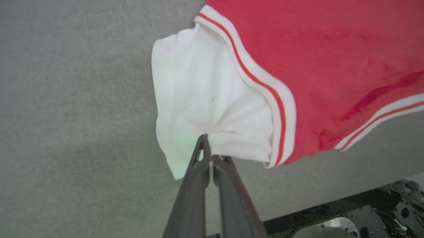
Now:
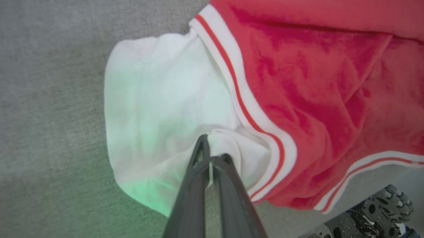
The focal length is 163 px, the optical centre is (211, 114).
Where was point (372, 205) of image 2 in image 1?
[405, 209]
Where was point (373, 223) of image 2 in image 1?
[404, 228]
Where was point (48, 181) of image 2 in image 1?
[154, 116]
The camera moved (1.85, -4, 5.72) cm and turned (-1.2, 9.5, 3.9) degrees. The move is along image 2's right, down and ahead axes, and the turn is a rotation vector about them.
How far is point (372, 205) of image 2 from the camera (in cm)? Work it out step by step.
Match in image 1: (405, 209)
Lens distortion: too large to triangulate
Depth ~ 42.2 cm
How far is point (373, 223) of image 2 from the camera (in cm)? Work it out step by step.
Match in image 1: (404, 228)
Lens distortion: too large to triangulate
Depth ~ 41.7 cm
